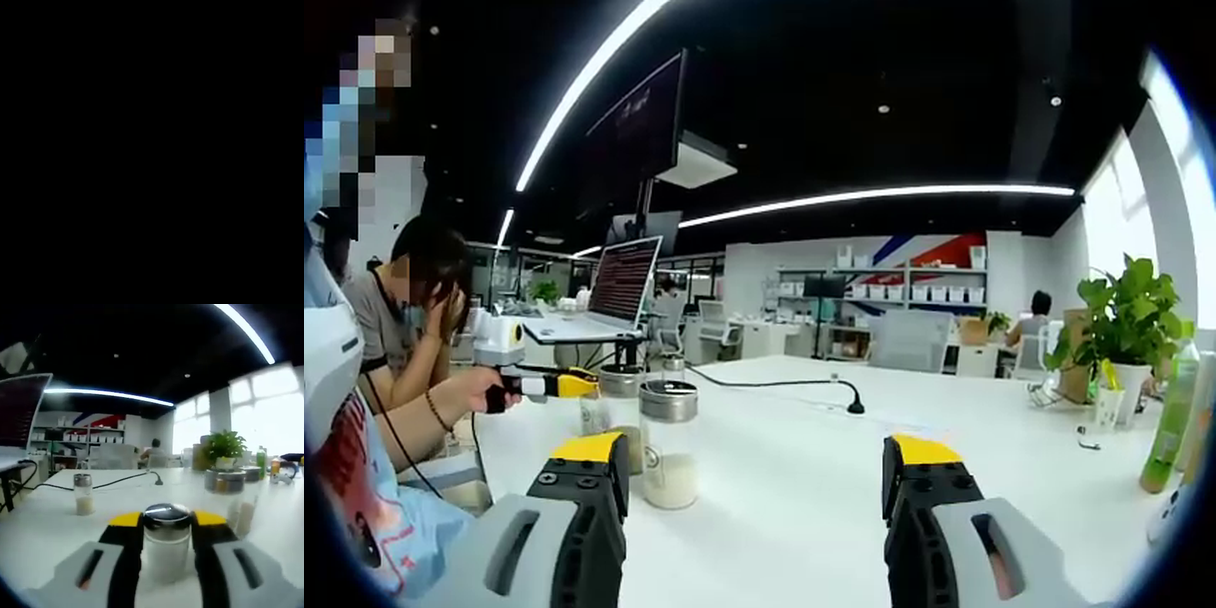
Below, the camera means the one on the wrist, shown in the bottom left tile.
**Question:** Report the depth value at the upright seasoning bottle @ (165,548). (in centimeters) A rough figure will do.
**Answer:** ~10cm

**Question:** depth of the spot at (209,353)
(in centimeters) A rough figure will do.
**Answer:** ~177cm

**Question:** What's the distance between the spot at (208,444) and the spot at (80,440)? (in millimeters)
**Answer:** ~4731mm

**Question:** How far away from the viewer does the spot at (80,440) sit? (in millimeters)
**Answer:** ~4478mm

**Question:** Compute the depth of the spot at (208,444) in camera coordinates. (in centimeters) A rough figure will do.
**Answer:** ~105cm

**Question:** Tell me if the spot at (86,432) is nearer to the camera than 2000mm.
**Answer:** no

